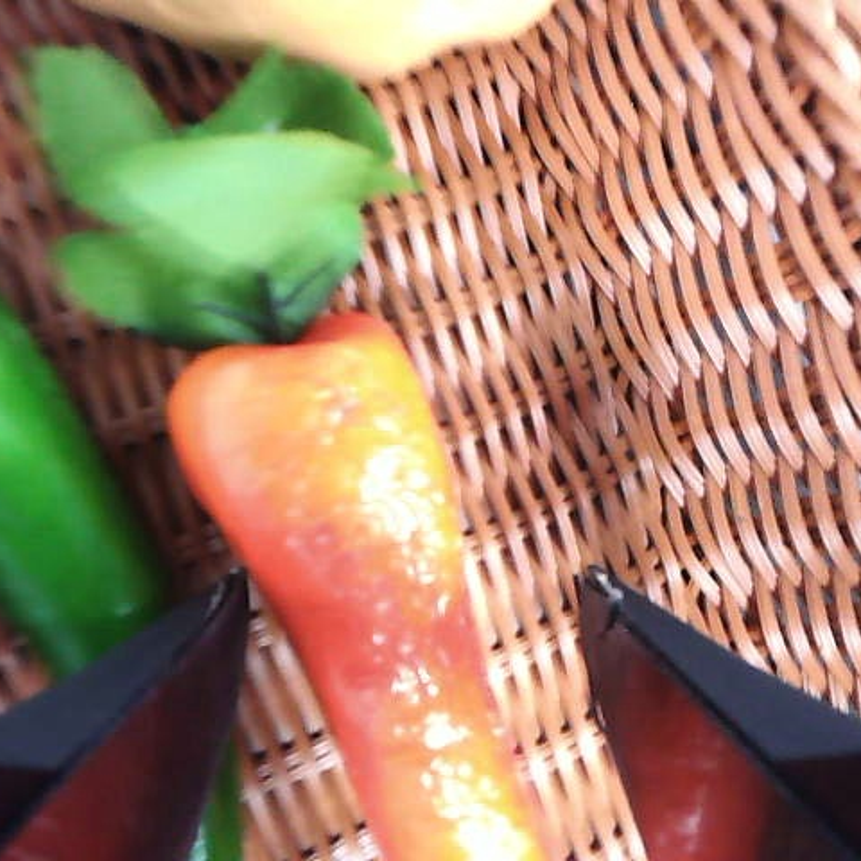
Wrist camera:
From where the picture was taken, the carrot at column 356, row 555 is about eleven centimetres away.
